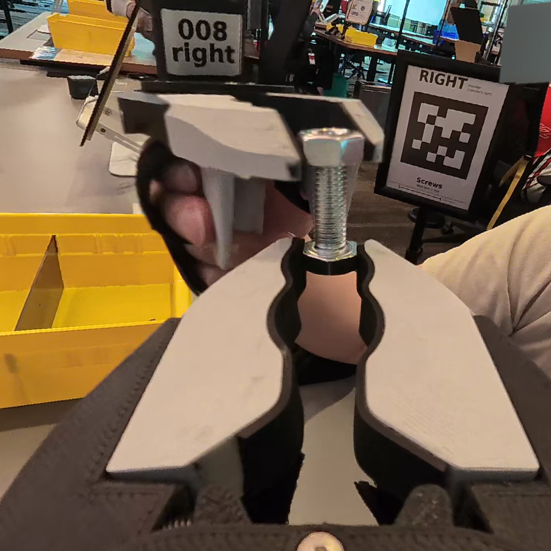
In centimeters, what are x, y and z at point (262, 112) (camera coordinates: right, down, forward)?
(-0.2, -4.6, 11.6)

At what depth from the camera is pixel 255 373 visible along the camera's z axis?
82 millimetres

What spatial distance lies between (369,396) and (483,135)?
2.794 ft

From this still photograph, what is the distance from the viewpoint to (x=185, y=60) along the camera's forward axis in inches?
8.64

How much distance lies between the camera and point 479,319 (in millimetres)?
87

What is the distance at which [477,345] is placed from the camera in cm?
8.1

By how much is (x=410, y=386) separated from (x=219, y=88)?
0.532 feet

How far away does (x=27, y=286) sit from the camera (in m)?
0.57

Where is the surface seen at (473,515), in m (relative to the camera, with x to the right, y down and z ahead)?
(0.030, 0.035, 0.057)

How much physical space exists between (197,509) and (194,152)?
0.10 metres

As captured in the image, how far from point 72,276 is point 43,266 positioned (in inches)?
3.05

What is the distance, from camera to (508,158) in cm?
162.4

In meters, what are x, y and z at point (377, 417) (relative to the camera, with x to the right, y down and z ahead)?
(0.018, 0.025, 0.070)

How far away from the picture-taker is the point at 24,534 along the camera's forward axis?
62 millimetres

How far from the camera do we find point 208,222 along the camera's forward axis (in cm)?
15.6

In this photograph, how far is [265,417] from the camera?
7.2cm
